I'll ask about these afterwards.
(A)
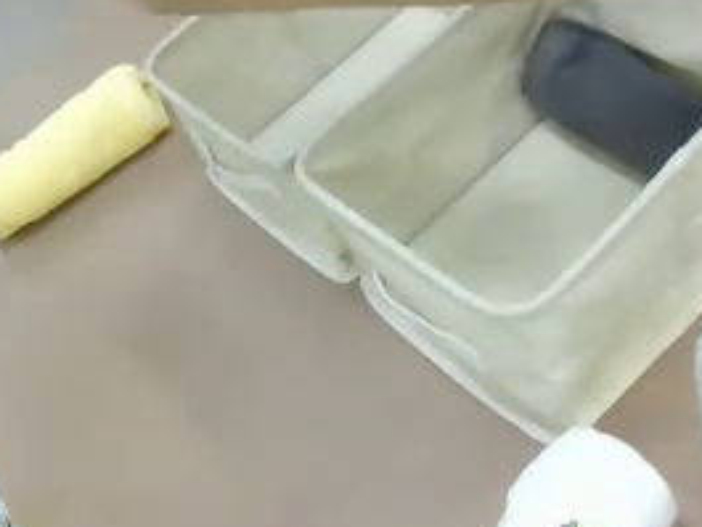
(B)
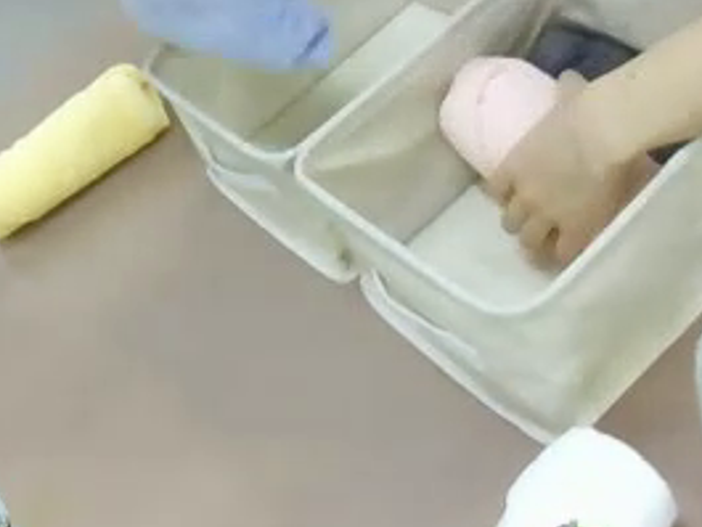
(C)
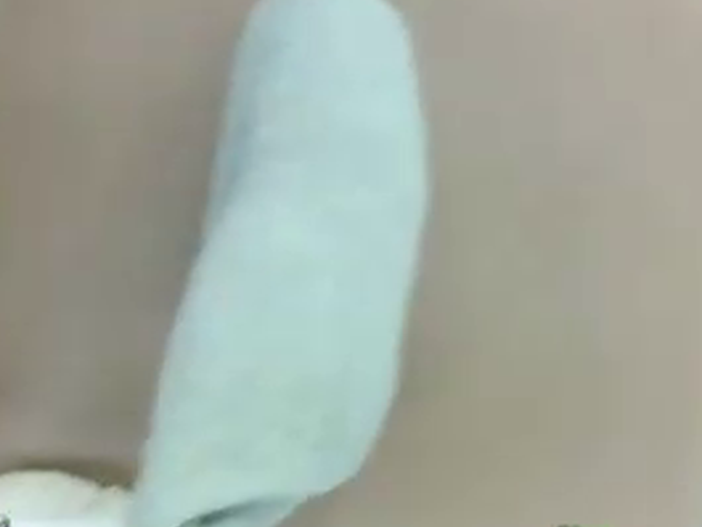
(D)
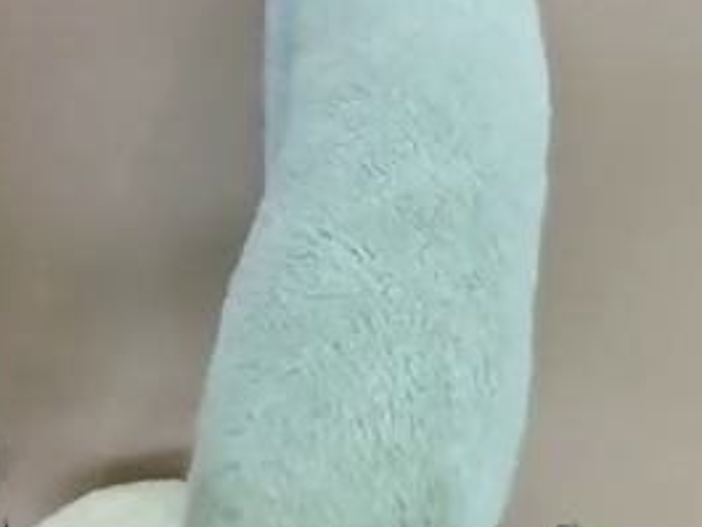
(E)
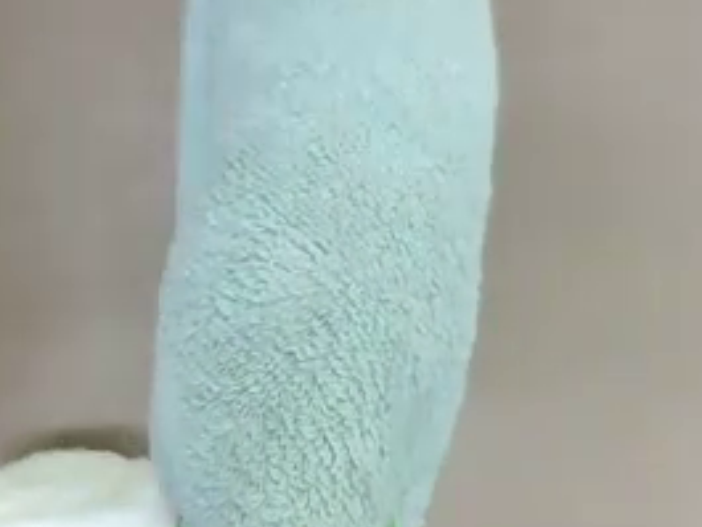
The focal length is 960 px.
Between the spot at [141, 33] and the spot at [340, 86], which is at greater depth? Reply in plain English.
the spot at [141, 33]
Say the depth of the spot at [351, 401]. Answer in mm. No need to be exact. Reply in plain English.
I'd say 126 millimeters.
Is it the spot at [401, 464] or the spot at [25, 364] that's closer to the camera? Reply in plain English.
The spot at [401, 464], it seems.
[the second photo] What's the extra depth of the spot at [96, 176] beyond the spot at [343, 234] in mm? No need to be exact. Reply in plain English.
Something like 252 millimeters.
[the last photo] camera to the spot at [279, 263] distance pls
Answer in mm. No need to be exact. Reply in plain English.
Roughly 133 millimeters.
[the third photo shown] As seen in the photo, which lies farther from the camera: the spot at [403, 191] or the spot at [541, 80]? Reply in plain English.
Looks like the spot at [541, 80].
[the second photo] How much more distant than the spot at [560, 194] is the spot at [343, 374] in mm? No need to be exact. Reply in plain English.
It's 128 millimeters farther away.
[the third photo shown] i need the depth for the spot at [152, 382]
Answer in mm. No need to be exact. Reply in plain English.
Looks like 367 millimeters.
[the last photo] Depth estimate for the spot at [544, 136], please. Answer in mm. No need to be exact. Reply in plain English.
It's 350 millimeters away.
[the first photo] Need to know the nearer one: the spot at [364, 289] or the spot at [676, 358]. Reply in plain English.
It's the spot at [676, 358].
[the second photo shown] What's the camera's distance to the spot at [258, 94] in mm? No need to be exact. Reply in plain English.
Roughly 866 millimeters.
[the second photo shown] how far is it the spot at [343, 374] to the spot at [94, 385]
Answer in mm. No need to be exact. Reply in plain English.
roughly 222 millimeters
